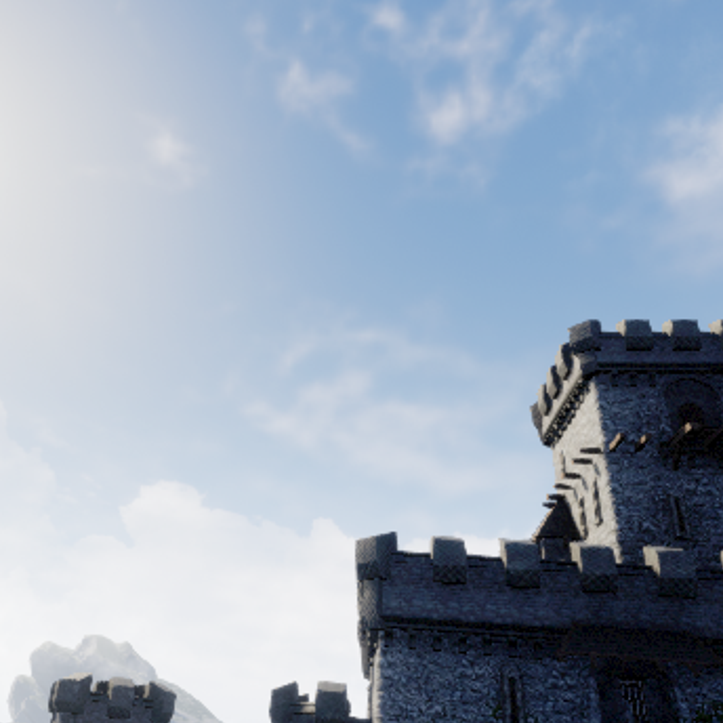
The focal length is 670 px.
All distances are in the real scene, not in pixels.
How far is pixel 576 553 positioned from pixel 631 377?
1468cm

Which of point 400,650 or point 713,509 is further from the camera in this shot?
point 713,509

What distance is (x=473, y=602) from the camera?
2882 cm

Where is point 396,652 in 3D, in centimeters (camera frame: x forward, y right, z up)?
(2801, 129, -1242)

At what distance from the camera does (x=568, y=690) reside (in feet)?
90.2

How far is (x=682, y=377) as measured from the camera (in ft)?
136

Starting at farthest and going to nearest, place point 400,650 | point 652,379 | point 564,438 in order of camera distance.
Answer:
point 564,438
point 652,379
point 400,650

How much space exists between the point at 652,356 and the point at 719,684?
62.2ft

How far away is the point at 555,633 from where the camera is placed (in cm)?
2836

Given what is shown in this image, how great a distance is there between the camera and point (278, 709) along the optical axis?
105 ft

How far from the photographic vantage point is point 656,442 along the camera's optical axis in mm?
39351

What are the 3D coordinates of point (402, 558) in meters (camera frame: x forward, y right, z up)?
(29.73, 1.60, -8.84)

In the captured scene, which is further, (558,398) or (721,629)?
(558,398)

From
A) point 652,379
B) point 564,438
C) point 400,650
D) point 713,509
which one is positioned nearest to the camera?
point 400,650

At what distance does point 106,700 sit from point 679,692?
2967 cm

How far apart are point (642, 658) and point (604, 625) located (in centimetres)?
180

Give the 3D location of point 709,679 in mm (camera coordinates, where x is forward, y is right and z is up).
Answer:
(27898, 13299, -12675)

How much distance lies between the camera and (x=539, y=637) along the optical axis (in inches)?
1112

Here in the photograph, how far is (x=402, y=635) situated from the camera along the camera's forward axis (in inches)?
1117

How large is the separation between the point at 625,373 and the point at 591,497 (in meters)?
7.36

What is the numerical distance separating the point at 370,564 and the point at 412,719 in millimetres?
6342

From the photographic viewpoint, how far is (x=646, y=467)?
38543 millimetres

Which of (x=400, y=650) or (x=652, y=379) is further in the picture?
(x=652, y=379)
